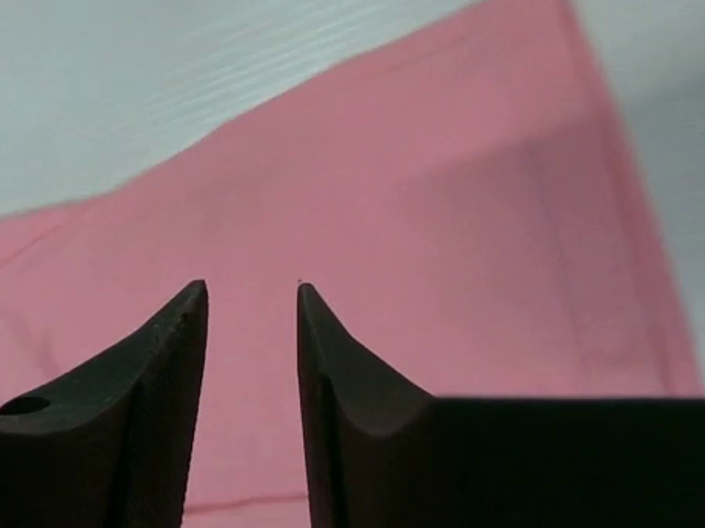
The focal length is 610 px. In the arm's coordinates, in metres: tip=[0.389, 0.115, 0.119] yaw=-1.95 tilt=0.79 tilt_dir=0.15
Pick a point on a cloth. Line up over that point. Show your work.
Cloth: pixel (447, 182)
Going straight down, the gripper lands at: (377, 220)
Error right in the image ≈ 0.026 m
Error up in the image ≈ 0.017 m
Image right, in the arm's axes = (cos(yaw), sin(yaw)) = (cos(-1.95), sin(-1.95)) = (-0.370, -0.929)
Image up, in the arm's axes = (-sin(yaw), cos(yaw)) = (0.929, -0.370)
Move = error right × image right + error up × image up = 0.026 × (-0.370, -0.929) + 0.017 × (0.929, -0.370) = (0.006, -0.030) m
Goal = tip + move = (0.389, 0.115) + (0.006, -0.030) = (0.395, 0.085) m
Distance to move = √(0.006² + (-0.030)²) = 0.031 m
Lined up before the move (within 0.02 m)? 0.031 ≥ 0.02, so no
